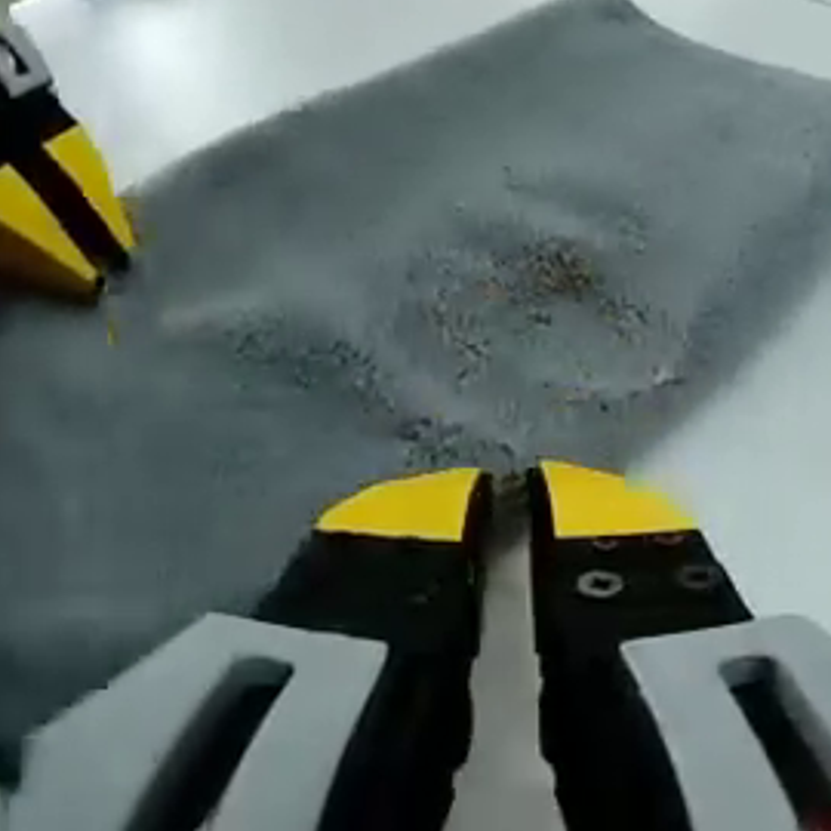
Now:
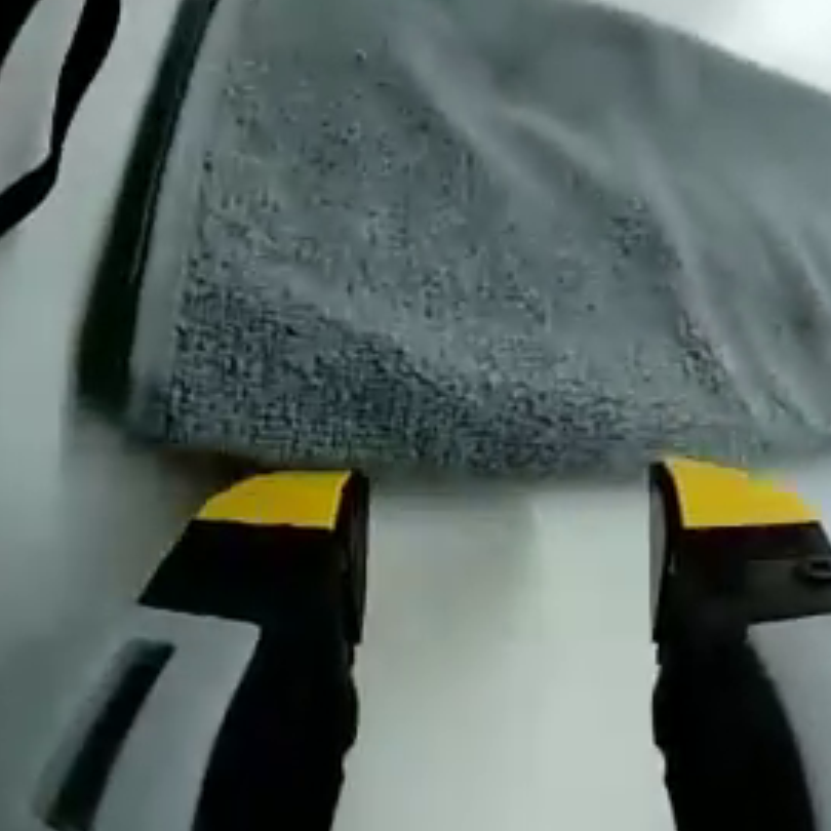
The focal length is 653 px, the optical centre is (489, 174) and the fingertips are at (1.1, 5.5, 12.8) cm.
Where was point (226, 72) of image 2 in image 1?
out of view
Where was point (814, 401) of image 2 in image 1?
[627, 362]
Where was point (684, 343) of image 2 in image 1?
[395, 432]
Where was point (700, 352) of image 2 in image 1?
[416, 431]
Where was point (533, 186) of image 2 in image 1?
[191, 385]
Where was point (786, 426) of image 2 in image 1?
[583, 426]
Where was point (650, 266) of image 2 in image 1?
[330, 376]
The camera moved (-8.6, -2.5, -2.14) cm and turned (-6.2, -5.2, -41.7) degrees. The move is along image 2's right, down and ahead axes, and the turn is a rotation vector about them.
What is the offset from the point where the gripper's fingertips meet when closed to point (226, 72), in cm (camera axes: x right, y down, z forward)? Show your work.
Match in image 1: out of view, so can't triangulate
Estimated depth: about 15.3 cm
Right of the camera: about -6.6 cm
Down from the camera: about -2.6 cm
Offset = (right, down, depth) - fingertips = (-6.6, -2.6, 15.3) - (1.1, 5.5, 12.8) = (-7.7, -8.1, 2.5) cm
Would closing now pinch that exact spot? no
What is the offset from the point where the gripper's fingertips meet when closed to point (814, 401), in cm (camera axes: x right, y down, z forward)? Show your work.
Match in image 1: (627, 362)
Lens distortion: too large to triangulate
Estimated depth: about 18.4 cm
Right of the camera: about 10.5 cm
Down from the camera: about 7.4 cm
Offset = (right, down, depth) - fingertips = (10.5, 7.4, 18.4) - (1.1, 5.5, 12.8) = (9.4, 1.9, 5.6) cm
Would closing now pinch that exact spot? no
